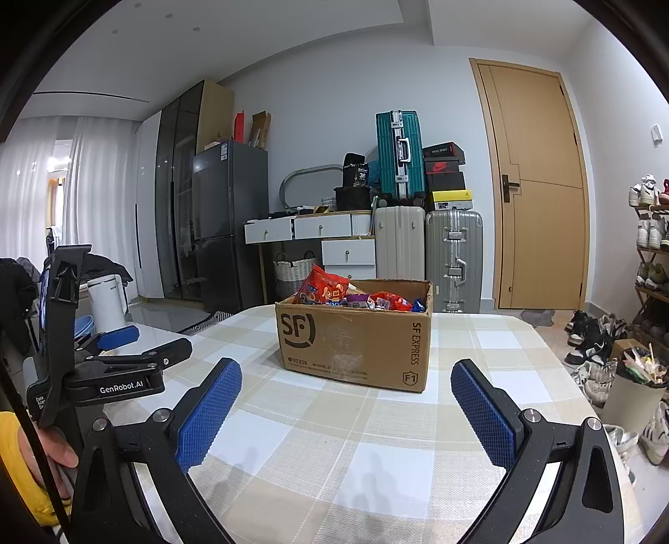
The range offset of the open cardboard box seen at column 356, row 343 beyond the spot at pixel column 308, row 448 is 0.09 m.
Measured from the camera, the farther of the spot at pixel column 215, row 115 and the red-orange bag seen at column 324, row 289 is the spot at pixel column 215, row 115.
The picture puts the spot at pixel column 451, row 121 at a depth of 1.76 m.
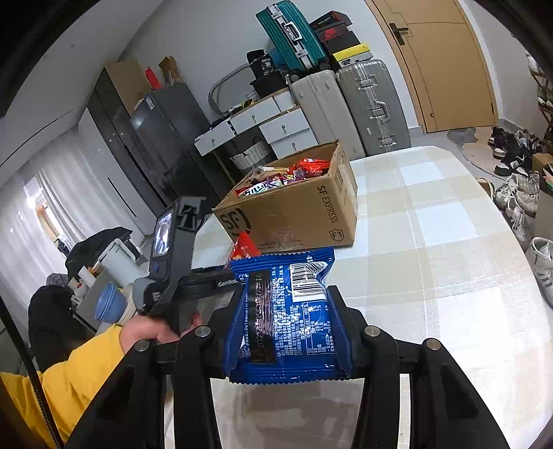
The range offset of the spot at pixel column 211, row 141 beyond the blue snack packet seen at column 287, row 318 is 1.67 m.
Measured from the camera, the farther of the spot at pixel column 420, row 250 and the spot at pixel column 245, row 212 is the spot at pixel column 245, row 212.
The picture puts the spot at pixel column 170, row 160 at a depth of 2.05 m.
